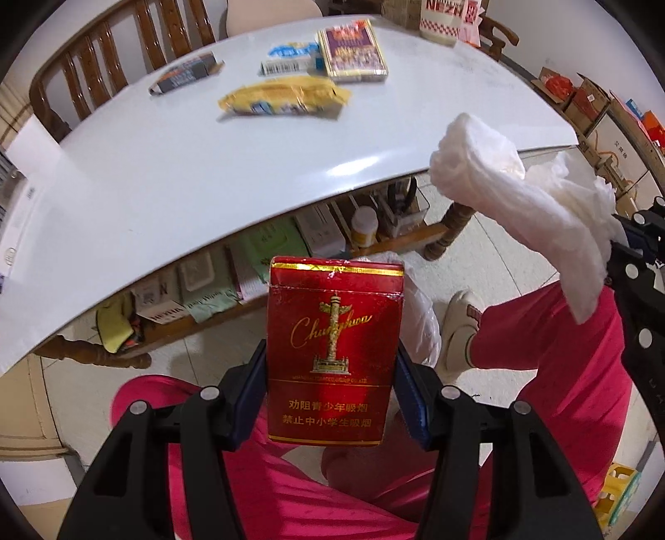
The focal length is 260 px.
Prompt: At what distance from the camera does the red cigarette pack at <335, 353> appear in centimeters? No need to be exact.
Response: Roughly 10cm from the viewpoint.

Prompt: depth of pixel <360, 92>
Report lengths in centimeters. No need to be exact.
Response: I'd say 19cm.

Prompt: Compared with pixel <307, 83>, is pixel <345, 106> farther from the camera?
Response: Yes.

